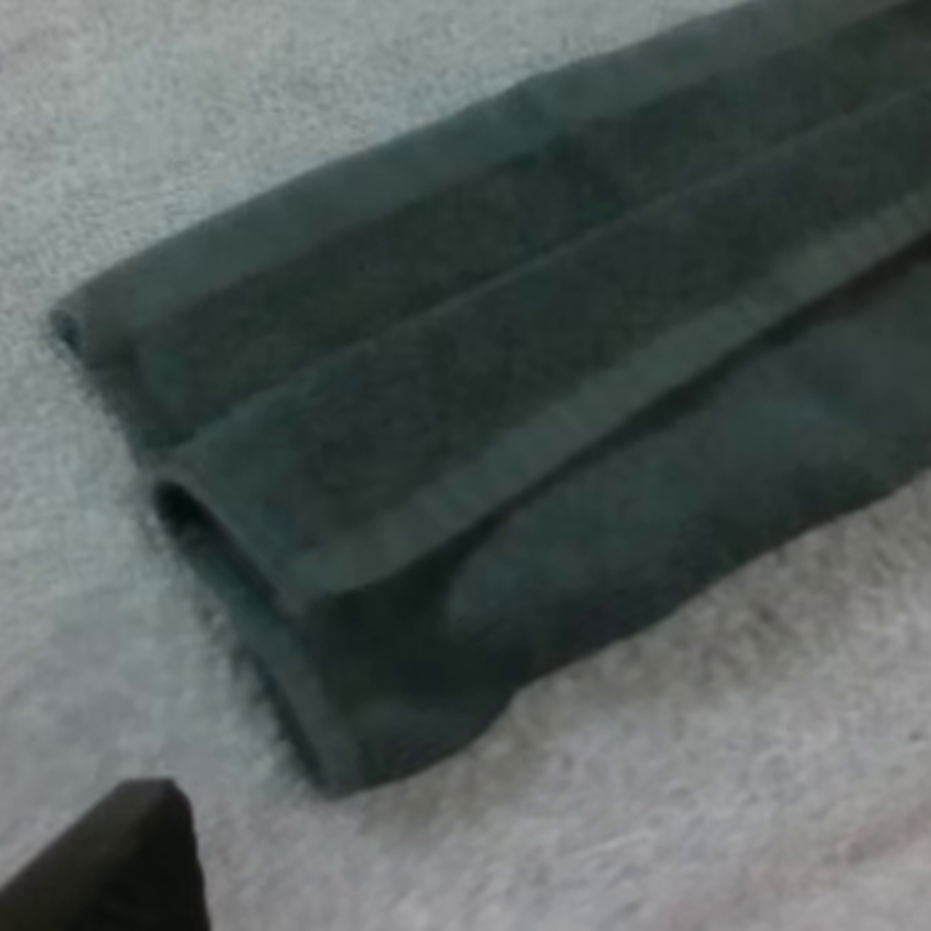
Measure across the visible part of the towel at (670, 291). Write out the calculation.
True size ≈ 12.8 cm
Edge pixels: (548, 74), (804, 529)
Apparent size = sqrt((804 - 548)^2 + (529 - 74)^2) = 522 px
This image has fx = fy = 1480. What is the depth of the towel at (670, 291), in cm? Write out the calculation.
Distance from the camera = focal length * true size / apparent size = 1480 * 12.8 / 522 = 36.3 cm
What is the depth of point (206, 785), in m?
0.290
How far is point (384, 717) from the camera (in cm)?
30.1
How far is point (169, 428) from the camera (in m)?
0.313
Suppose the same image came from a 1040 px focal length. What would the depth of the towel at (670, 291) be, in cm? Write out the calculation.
Distance from the camera = focal length * true size / apparent size = 1040 * 12.8 / 522 = 25.5 cm
